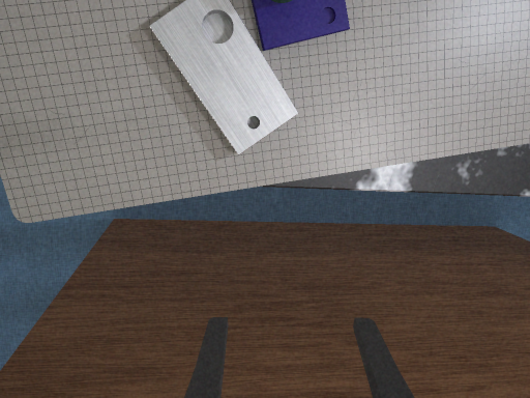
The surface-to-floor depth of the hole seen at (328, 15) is 4 millimeters.
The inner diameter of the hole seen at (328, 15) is 14 millimeters.
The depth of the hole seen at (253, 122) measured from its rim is 14 millimeters.
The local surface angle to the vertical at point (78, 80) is 90 deg.
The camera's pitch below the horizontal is 73 deg.
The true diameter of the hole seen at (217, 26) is 27 millimeters.
